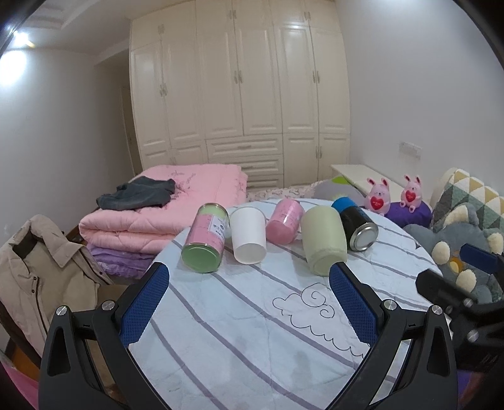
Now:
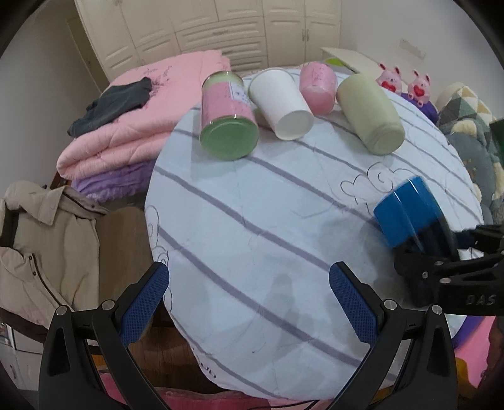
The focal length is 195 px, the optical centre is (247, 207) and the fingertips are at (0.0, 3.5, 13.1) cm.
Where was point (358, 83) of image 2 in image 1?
[317, 214]
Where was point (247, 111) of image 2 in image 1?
[215, 242]
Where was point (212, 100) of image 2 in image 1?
[196, 227]
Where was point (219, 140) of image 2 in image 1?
[194, 257]
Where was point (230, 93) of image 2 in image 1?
[208, 226]
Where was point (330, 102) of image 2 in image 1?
[290, 234]
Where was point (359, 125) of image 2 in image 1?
[304, 252]
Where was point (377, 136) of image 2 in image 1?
[315, 260]
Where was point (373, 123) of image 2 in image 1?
[315, 249]
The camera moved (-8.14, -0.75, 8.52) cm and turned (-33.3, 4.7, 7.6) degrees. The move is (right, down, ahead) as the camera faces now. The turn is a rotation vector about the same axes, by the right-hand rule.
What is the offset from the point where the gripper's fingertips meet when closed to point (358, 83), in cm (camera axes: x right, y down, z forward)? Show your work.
In image 1: (317, 214)
Lens distortion: too large to triangulate
Estimated depth: about 19.2 cm
Right of the camera: about 15.1 cm
Down from the camera: about -16.8 cm
Offset = (right, down, depth) - fingertips = (15.1, -16.8, 19.2) - (0.0, 3.5, 13.1) = (15.1, -20.3, 6.1) cm
Would closing now pinch that exact spot? no
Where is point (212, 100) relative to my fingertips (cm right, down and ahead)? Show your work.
In image 1: (196, 227)
Lens distortion: noticeable, but triangulation still works here
Corrected for the turn = (196, 227) rotated by (33.3, -4.7, -7.6) degrees = (167, 114)
Parallax in x = 167 - 212 = -45 px
Pixels from centre = 167 - 247 = -80 px
Depth = (focal length * move right - pixels from centre * move ahead) / parallax = (195 * (-8.14) - (-80) * 8.52) / (-45) = (-1587.3 - (-681.6)) / (-45) = -905.7 / (-45) = 20.1 cm
Right of the camera: about -4.2 cm
Down from the camera: about -12.5 cm
Offset = (right, down, depth) - fingertips = (-4.2, -12.5, 20.1) - (0.0, 3.5, 13.1) = (-4.2, -16.0, 7.0) cm
Would closing now pinch that exact spot? no
